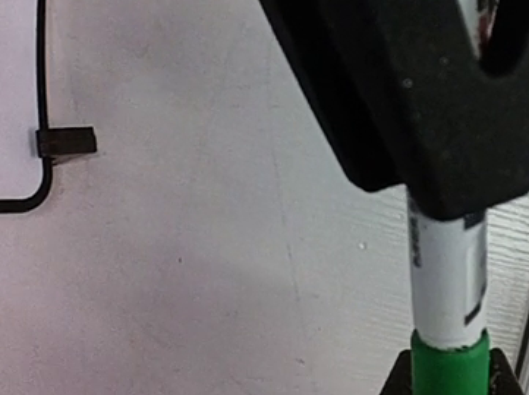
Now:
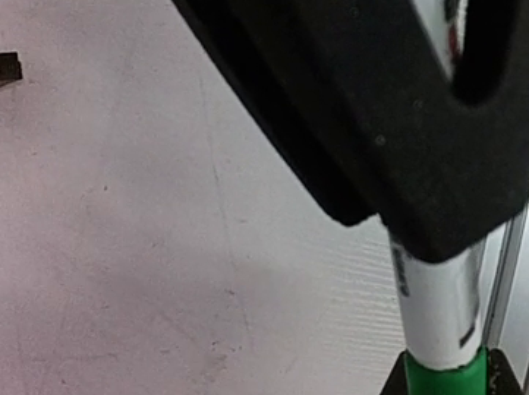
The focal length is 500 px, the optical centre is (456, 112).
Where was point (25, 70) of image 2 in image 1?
[100, 144]
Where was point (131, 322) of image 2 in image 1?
[201, 385]
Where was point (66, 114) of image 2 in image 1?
[141, 188]
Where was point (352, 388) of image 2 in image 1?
out of view
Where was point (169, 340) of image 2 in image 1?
out of view
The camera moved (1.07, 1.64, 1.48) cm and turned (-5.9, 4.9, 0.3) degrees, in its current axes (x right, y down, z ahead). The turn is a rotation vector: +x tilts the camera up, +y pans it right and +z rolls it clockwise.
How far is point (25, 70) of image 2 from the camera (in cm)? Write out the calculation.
In image 1: (100, 144)
Lens distortion: too large to triangulate
Depth by eye ≈ 18.4 cm
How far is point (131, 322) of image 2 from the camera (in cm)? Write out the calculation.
In image 1: (201, 385)
Lens distortion: too large to triangulate
Depth by eye ≈ 18.8 cm
